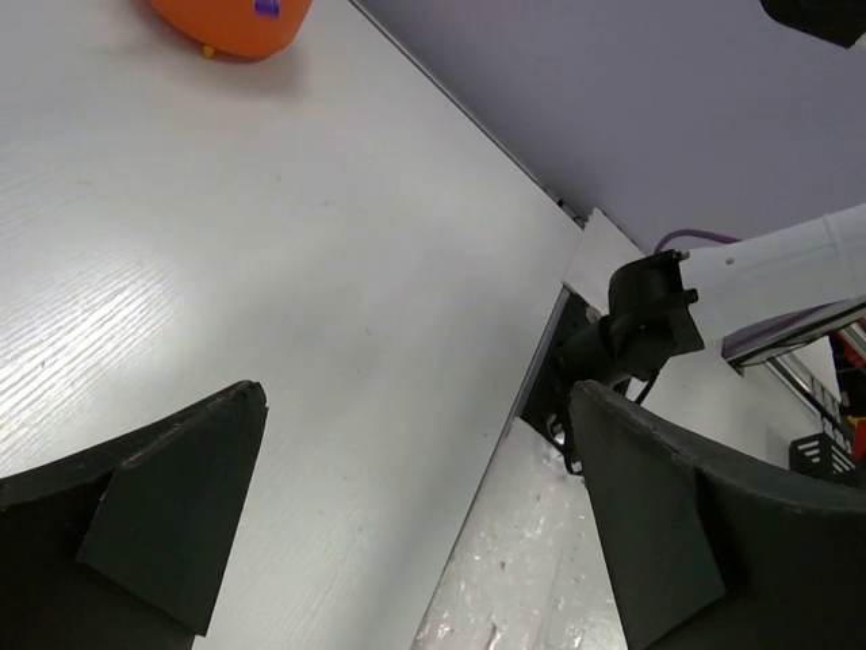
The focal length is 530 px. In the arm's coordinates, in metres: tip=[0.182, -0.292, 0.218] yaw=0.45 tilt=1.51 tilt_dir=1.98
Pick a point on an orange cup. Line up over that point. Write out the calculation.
Orange cup: pixel (241, 27)
Spot straight below the gripper: (229, 543)
Gap right in the image ≈ -0.091 m (measured parallel to the ground, though from here the point appears right of the landing spot)
Gap up in the image ≈ 0.383 m
Image right, in the arm's axes = (cos(yaw), sin(yaw)) = (cos(0.45), sin(0.45)) = (0.900, 0.435)
Image up, in the arm's axes = (-sin(yaw), cos(yaw)) = (-0.435, 0.900)
Move = gap right × image right + gap up × image up = -0.091 × (0.900, 0.435) + 0.383 × (-0.435, 0.900) = (-0.249, 0.305) m
New position = tip + move = (0.182, -0.292) + (-0.249, 0.305) = (-0.067, 0.013) m
Distance to move = √((-0.249)² + 0.305²) = 0.394 m
Lined up to begin with (within 0.02 m)? 0.394 ≥ 0.02, so no
